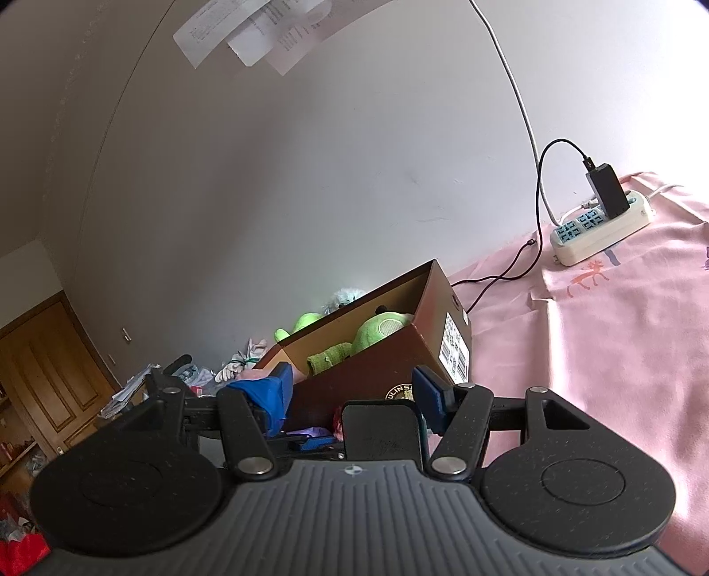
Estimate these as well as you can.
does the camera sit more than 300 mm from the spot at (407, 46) yes
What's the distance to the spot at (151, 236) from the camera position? 107.4 cm
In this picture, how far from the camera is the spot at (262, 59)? 64.3 cm
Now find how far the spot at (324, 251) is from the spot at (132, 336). 136.7 cm
